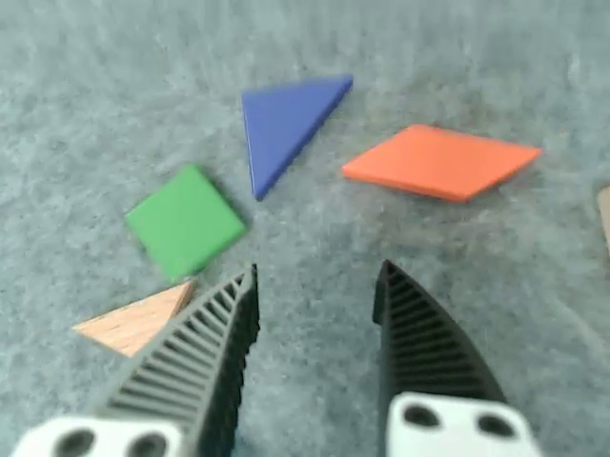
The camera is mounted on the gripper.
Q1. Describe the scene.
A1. Several flat, colourful geometric pieces lie spread out on a mottled grey surface. The open jaws of a gripper reach in from the bottom of the view, with dark ridged fingers and white mounts. Another piece is partly cut off at the right edge.

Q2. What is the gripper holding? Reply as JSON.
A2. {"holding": null}

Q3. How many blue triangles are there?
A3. Just one.

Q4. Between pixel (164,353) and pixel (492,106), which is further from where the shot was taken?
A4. pixel (492,106)

